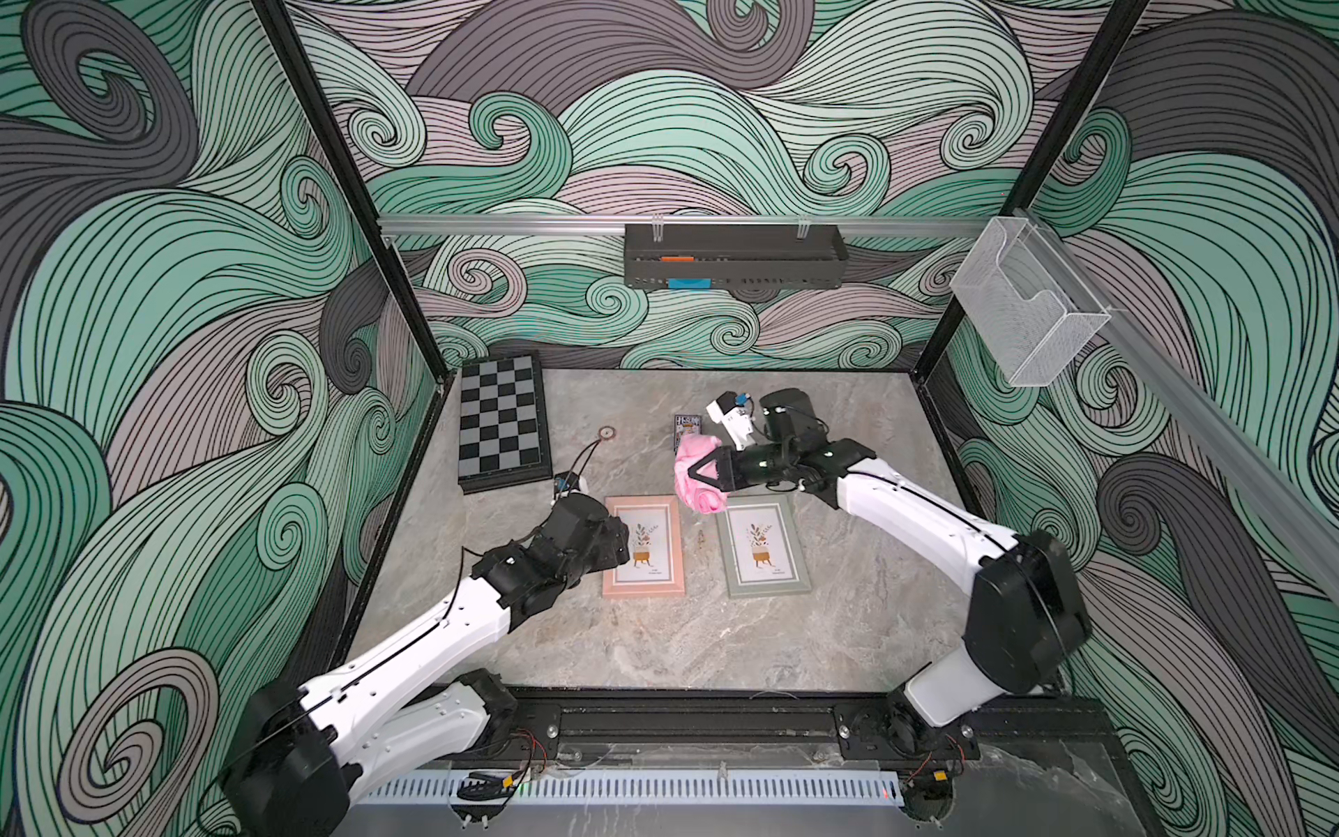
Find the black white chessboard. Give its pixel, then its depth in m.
(503, 434), 1.066 m
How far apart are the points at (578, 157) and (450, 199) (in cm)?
26.1
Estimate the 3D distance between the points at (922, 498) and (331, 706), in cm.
58.2
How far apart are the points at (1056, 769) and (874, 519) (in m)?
0.51
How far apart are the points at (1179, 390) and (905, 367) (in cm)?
64.5
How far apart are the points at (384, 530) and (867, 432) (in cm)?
103.8
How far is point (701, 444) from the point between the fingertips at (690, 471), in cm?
5.3
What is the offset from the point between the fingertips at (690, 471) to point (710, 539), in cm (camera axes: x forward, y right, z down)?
13.6, 4.6, 14.5
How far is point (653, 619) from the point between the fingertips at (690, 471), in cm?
26.6
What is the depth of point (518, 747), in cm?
73.3
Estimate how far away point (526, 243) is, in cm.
102.2
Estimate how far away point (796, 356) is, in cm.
124.4
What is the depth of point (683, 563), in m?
0.91
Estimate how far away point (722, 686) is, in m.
0.80
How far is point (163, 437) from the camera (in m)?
0.57
